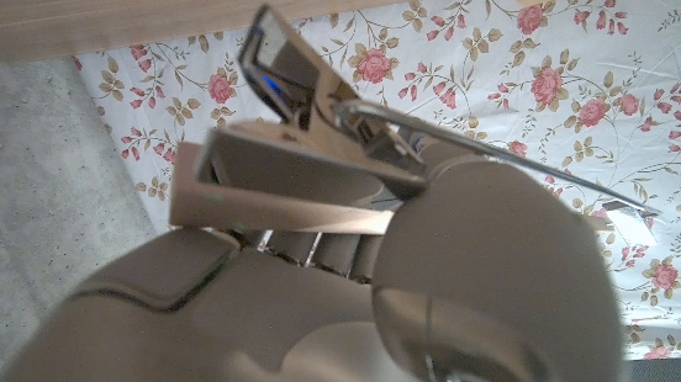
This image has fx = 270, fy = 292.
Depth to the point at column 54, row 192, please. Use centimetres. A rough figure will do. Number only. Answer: 52
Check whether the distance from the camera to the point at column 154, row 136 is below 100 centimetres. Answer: yes
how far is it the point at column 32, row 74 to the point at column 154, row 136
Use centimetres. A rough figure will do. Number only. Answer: 21
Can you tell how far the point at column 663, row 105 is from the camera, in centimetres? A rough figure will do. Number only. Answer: 54
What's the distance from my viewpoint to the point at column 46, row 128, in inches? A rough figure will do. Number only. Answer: 21
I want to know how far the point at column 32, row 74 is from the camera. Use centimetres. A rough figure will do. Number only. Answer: 51
